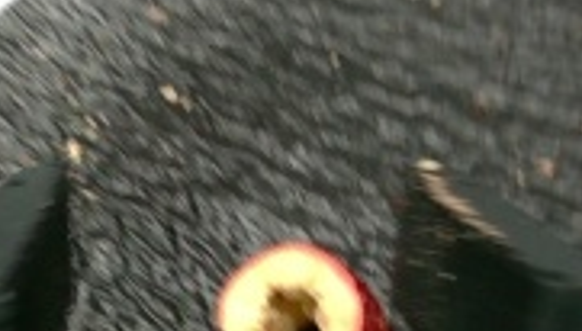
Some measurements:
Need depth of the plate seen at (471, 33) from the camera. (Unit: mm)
Approx. 159 mm
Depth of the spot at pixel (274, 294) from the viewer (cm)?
Approx. 12.3 cm
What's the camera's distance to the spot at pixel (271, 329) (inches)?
Approx. 4.8 in
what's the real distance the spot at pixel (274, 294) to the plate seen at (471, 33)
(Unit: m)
Approx. 0.075 m
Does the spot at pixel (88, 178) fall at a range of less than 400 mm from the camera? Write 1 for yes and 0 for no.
1
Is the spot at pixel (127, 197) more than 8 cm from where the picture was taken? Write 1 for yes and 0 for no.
1
